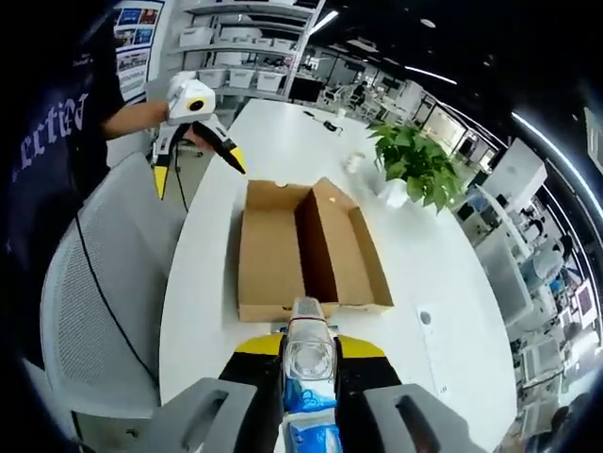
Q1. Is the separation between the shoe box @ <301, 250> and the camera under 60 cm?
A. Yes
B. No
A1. A. Yes

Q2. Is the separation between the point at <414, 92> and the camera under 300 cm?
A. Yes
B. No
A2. B. No

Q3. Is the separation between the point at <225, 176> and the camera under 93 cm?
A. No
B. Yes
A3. B. Yes

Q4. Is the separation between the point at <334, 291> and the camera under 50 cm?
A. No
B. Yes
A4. B. Yes

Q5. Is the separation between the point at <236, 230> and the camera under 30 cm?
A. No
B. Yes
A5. A. No

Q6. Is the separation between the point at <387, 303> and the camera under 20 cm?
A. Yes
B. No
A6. B. No

